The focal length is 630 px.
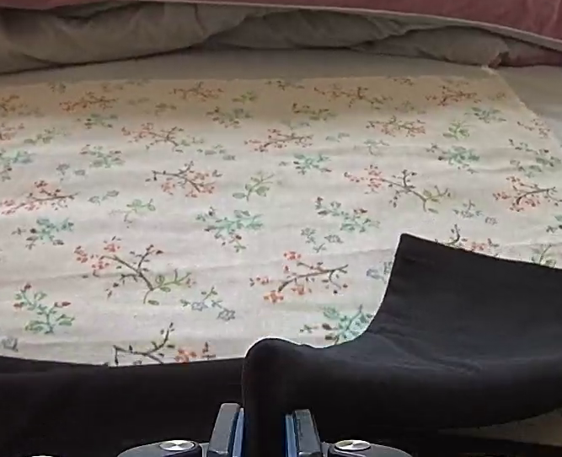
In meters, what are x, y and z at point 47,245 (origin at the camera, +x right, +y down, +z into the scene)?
(-0.157, 0.010, 0.402)

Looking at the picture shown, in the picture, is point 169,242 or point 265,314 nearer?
point 265,314

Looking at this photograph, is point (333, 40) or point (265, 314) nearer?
point (265, 314)

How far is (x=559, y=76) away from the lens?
0.733 metres

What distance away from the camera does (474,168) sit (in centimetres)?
51.0

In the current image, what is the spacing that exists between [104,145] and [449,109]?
1.107ft

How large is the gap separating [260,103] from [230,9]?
0.172m

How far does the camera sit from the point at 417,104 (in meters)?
0.629

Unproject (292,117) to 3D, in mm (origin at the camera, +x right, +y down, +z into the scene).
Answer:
(11, -107, 600)

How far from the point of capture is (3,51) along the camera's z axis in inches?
27.05

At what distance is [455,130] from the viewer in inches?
22.50

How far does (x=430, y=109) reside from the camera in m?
0.618

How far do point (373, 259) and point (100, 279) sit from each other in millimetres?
172

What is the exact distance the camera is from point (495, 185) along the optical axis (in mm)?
486

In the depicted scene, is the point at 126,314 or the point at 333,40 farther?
the point at 333,40

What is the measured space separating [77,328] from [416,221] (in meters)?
0.244

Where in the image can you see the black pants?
(522, 333)

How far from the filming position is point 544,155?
533mm
